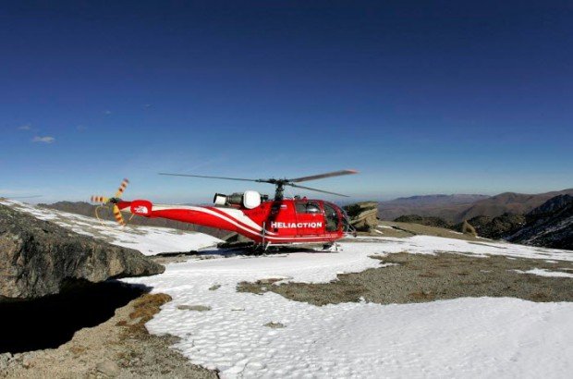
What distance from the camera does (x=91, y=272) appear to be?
823cm

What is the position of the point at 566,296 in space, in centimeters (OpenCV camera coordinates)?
(1082, 412, 1306)

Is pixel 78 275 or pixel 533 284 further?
pixel 533 284

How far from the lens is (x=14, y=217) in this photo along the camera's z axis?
7.14m

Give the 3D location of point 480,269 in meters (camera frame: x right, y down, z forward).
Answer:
(10.50, 4.33, 18.36)

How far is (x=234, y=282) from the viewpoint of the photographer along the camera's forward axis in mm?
14484

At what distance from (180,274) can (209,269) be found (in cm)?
147

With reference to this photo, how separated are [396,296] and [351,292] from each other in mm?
1737

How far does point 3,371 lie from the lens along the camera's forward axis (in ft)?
21.2

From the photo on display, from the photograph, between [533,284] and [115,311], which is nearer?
[115,311]

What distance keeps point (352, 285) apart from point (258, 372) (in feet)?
27.0

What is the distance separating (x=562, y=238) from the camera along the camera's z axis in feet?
186

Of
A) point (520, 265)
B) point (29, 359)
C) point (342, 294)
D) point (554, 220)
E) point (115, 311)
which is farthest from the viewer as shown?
point (554, 220)

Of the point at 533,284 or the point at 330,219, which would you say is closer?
the point at 533,284

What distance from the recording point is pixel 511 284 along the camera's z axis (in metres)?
15.0

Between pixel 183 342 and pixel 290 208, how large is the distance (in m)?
14.9

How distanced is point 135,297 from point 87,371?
5.21 metres

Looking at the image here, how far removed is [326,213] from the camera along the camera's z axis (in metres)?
23.9

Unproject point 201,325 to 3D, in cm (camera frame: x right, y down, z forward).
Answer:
(-247, 393, 977)

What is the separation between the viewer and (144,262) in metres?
10.6

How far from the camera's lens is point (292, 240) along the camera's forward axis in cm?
2306

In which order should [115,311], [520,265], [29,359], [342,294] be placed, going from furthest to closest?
1. [520,265]
2. [342,294]
3. [115,311]
4. [29,359]

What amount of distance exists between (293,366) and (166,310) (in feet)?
17.2
